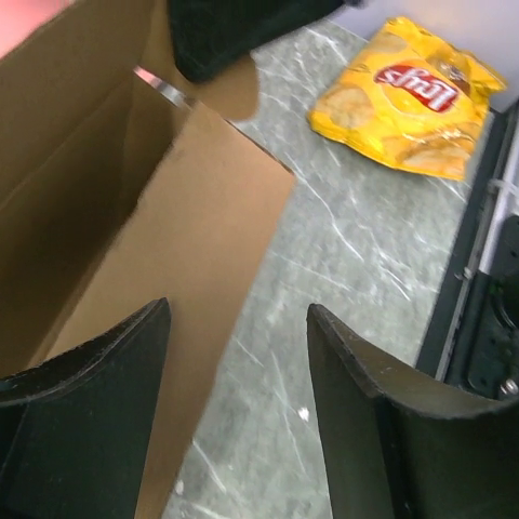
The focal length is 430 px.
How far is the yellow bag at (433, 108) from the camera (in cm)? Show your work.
Physical size ≈ 15.1 cm
Edge pixels: (347, 68), (480, 131)
Size in the image = √((480 - 347)² + (131 - 68)²) = 147 px
Distance = focal length × physical size / size in the image = 430 × 15.1 / 147 = 44.2 cm
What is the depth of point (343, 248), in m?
0.399
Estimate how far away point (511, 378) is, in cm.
36.9
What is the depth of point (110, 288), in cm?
14.2
